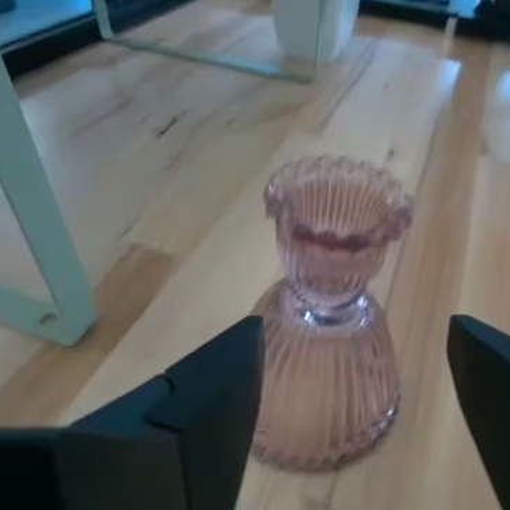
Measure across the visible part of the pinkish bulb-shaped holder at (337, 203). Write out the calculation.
Physical size ≈ 10.5 cm
Opposite edges: (318, 469), (340, 157)
Size in pixels = √((340 − 318)² + (469 − 157)²) = 313 px
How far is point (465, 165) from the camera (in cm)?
32.2
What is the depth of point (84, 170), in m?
0.281
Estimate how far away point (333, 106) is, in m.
0.374
